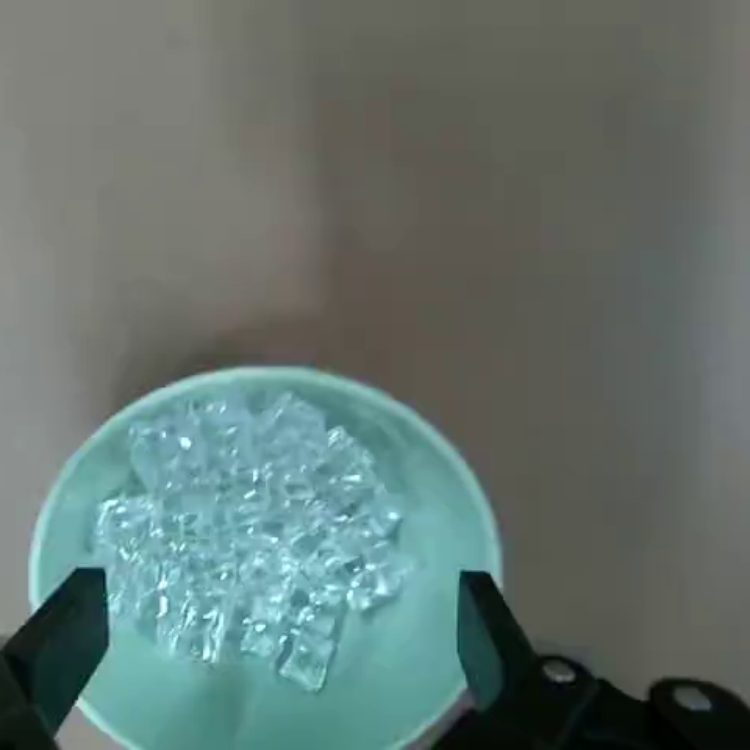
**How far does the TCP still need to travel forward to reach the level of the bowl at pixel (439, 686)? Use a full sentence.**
The approach depth from the fingertips to the bowl at pixel (439, 686) is about 0.020 meters.

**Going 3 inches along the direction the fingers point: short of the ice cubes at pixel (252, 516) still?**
No.

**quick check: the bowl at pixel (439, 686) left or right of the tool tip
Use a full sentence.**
In the photo, the bowl at pixel (439, 686) is found to the right of the gripper.

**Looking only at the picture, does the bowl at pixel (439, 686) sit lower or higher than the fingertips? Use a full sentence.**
In the picture, the bowl at pixel (439, 686) appears lower than the fingertips.

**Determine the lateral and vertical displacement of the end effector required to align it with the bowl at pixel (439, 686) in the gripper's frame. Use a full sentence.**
The alignment correction needed for the bowl at pixel (439, 686) in gripper coordinates is 0.044 meters to the right and 0.043 meters down.

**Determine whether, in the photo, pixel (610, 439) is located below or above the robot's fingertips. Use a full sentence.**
Pixel (610, 439) appears above the robot's fingertips in the photo.

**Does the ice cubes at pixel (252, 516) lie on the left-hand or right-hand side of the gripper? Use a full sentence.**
To line up with the ice cubes at pixel (252, 516), the gripper must shift left.

